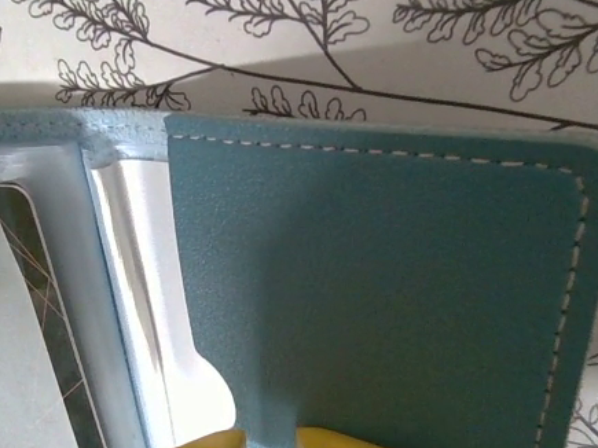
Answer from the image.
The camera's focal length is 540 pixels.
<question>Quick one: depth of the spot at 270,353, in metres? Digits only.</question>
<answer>0.085</answer>
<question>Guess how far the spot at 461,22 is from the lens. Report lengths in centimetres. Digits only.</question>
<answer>6.9</answer>
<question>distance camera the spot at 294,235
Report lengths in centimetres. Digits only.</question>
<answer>7.5</answer>
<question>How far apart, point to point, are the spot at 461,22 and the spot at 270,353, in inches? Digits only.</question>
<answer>2.1</answer>
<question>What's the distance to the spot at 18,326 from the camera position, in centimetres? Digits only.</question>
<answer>9.5</answer>
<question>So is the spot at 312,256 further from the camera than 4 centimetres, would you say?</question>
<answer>Yes.</answer>
